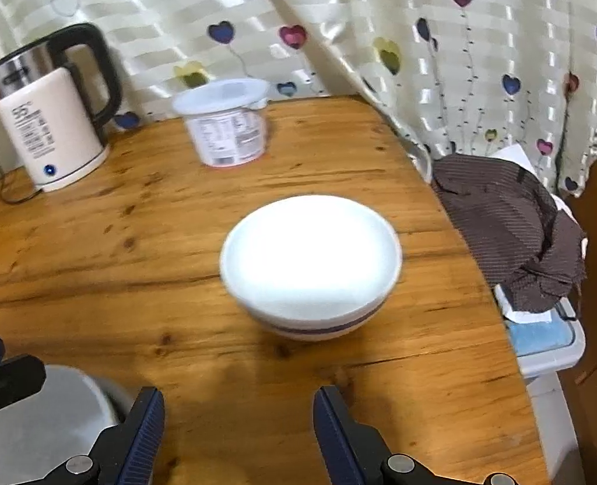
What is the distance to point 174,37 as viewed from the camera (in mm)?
547

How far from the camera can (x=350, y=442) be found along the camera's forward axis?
0.082 m

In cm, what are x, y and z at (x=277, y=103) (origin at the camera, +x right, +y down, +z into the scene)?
(-2.9, -24.7, 60.0)

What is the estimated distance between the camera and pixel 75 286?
0.301 meters

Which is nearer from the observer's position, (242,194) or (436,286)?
(436,286)

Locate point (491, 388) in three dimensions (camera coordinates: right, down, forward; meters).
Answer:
(0.136, 0.091, 0.205)

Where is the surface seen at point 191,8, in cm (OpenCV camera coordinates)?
(-16.3, -42.6, 51.9)

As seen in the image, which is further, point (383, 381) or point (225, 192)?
point (225, 192)

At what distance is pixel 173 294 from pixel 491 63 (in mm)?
763

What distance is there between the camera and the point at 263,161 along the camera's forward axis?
0.439 metres

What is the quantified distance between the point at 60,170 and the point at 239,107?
30.5cm

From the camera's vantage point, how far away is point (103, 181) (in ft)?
1.504

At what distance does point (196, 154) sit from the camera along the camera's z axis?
47.5 centimetres

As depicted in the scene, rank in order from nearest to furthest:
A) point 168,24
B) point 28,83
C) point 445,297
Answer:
point 445,297
point 28,83
point 168,24

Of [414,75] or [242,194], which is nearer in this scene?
[242,194]

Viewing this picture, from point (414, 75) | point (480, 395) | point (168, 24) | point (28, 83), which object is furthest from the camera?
point (414, 75)

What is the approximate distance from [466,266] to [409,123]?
0.461m

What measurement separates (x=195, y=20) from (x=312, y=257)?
1.730 feet

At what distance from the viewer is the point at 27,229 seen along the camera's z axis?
39.4cm

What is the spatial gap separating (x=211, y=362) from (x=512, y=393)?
0.216 metres

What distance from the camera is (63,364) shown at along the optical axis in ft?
0.769

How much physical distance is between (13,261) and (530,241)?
2.577ft

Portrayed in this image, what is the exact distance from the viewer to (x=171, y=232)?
346 mm
